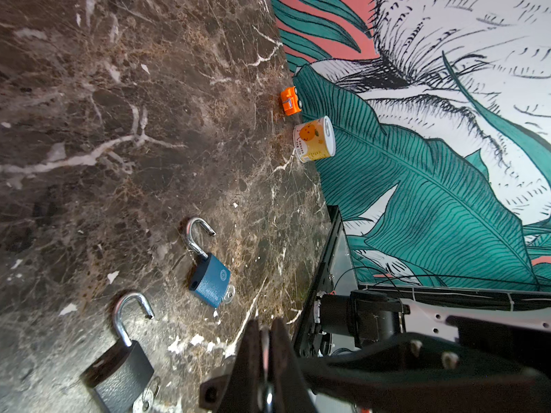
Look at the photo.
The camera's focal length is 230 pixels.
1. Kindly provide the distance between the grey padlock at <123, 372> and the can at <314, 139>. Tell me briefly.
~0.40 m
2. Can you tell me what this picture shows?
A robot gripper is over a dark brown marbled surface with two open padlocks and two small containers, beside a wall with a bold leafy mural.
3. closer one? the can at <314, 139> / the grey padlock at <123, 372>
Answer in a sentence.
It looks like the grey padlock is nearer.
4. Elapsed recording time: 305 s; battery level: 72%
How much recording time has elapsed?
The elapsed recording time is 305 s.
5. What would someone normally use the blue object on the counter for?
It is a padlock, normally used to lock things like gates, lockers or boxes.
